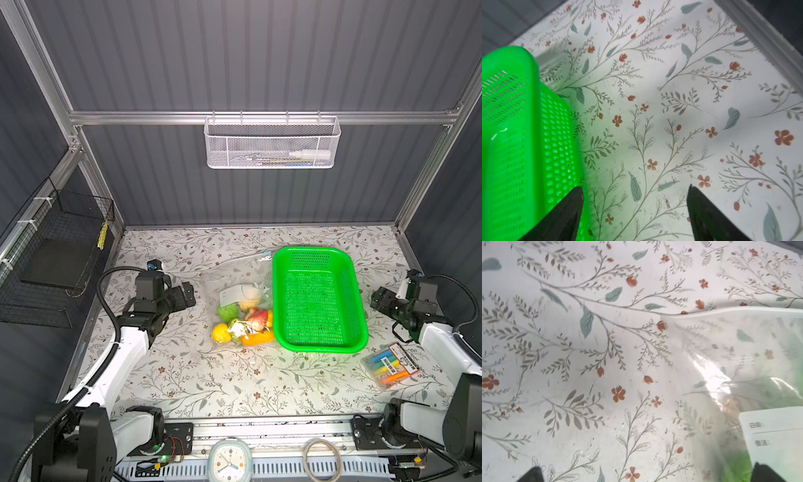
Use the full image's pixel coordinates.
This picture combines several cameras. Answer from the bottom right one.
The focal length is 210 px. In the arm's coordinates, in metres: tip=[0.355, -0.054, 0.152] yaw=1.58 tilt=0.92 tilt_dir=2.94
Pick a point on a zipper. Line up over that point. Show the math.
Zipper: pixel (755, 311)
Spot straight below the gripper: (611, 468)
Gap right in the picture ≈ 0.218 m
Gap up in the picture ≈ 0.210 m
Picture right, in the arm's axes = (cos(yaw), sin(yaw)) = (cos(1.58), sin(1.58)) = (-0.009, 1.000)
Picture up, in the arm's axes = (-sin(yaw), cos(yaw)) = (-1.000, -0.009)
Move = gap right × picture right + gap up × picture up = 0.218 × (-0.009, 1.000) + 0.210 × (-1.000, -0.009) = (-0.212, 0.216) m
New position = tip + move = (0.355, -0.054) + (-0.212, 0.216) = (0.143, 0.162) m
Length of the move = √((-0.212)² + 0.216²) = 0.303 m
Lined up before moving (within 0.02 m)? 0.303 ≥ 0.02, so no
